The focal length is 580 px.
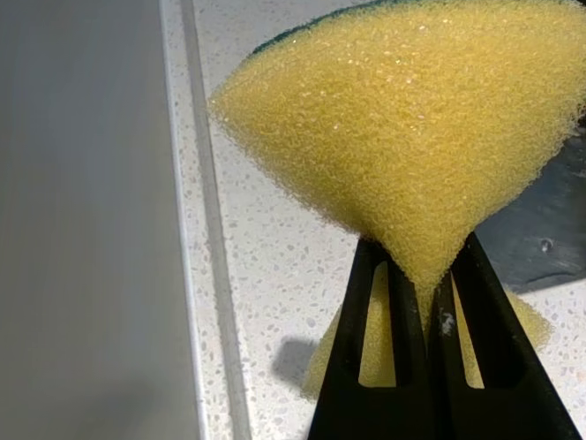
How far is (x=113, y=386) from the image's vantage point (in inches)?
13.03

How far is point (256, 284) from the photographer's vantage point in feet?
1.243

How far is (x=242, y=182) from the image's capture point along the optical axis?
41.7cm

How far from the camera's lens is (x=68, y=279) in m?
0.328

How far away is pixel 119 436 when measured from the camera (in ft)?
1.054

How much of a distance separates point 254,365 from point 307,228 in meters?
0.099

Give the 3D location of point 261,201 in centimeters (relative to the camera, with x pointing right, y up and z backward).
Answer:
(-2.0, 1.3, -40.8)

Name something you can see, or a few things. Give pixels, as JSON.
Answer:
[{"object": "sponge", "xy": [421, 104]}]

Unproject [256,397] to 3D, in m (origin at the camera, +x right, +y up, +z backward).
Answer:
(-0.020, -0.105, -0.340)

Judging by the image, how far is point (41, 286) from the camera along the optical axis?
30.8 centimetres

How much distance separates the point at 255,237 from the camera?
0.396 meters

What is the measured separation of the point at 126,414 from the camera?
1.086ft
